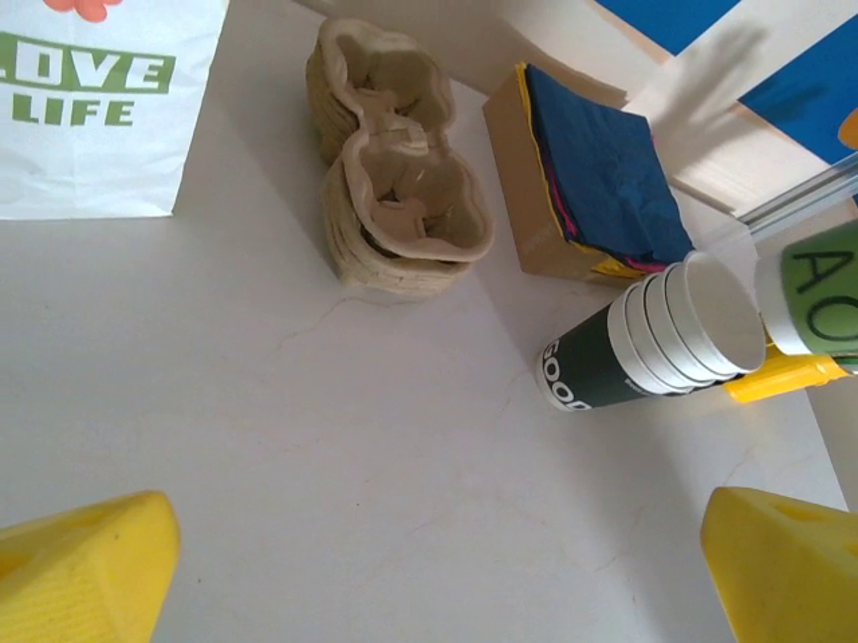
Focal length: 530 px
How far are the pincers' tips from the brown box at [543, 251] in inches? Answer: 16.2 inches
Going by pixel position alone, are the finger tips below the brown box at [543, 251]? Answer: yes
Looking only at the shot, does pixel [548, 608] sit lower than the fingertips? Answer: yes
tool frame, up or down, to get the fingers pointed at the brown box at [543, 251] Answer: down
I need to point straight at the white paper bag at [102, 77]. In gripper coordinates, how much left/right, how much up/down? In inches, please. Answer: 5.5 inches to the left / 2.7 inches up
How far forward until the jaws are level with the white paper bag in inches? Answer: 6.7 inches
